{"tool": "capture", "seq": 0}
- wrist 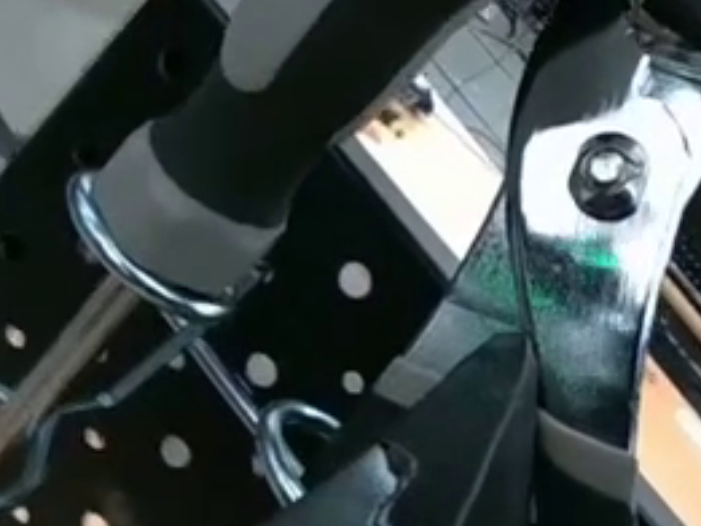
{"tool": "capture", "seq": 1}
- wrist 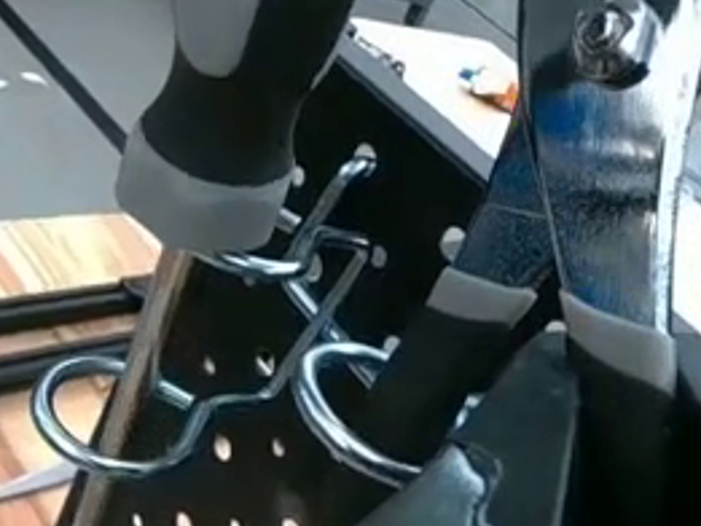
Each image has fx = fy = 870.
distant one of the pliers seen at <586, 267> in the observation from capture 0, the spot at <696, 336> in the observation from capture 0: The spot at <696, 336> in the observation from capture 0.
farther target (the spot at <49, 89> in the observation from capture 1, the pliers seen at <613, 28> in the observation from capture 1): The spot at <49, 89> in the observation from capture 1.
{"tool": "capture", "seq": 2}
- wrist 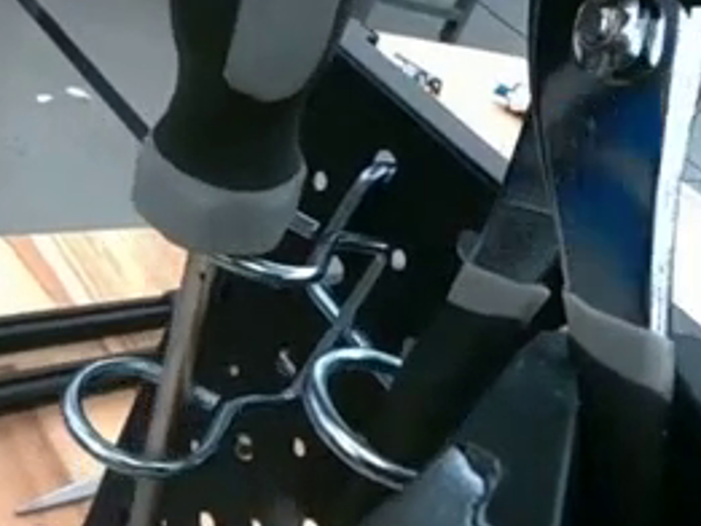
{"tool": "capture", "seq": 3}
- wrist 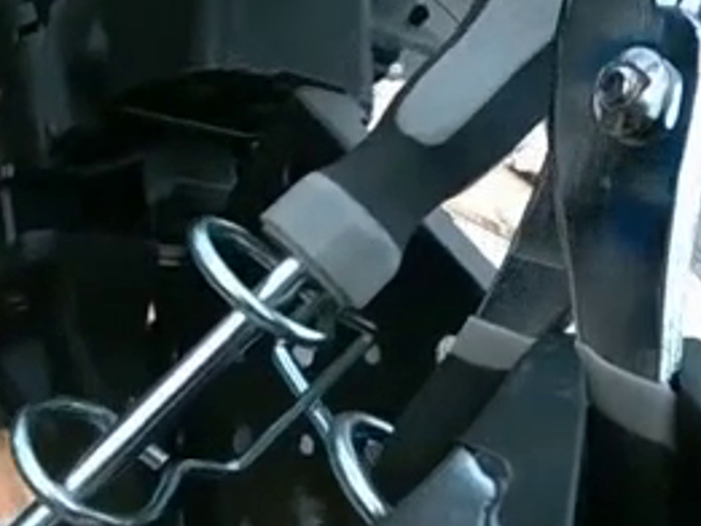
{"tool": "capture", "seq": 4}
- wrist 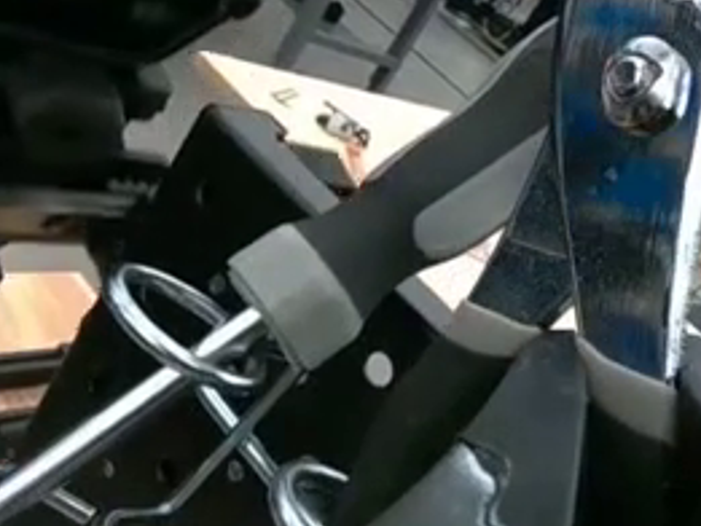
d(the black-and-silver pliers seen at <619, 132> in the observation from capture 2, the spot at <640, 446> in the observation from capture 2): 3 cm.
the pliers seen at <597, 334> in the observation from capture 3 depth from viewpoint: 9 cm.
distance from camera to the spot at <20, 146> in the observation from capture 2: 234 cm.
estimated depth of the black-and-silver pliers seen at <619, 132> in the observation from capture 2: 9 cm.
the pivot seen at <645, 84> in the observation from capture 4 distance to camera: 9 cm.
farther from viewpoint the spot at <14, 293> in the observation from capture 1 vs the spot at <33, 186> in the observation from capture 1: The spot at <33, 186> in the observation from capture 1.
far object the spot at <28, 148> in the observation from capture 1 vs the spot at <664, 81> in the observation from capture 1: The spot at <28, 148> in the observation from capture 1.
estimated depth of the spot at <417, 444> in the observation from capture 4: 11 cm.
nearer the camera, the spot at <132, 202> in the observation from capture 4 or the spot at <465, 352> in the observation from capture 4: The spot at <465, 352> in the observation from capture 4.
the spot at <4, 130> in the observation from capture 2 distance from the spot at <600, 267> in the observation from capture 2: 246 cm.
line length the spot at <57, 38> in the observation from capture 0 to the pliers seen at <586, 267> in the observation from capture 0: 261 cm.
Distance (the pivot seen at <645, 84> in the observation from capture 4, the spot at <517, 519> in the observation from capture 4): 5 cm.
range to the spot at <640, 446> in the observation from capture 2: 8 cm.
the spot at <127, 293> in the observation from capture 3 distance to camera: 23 cm.
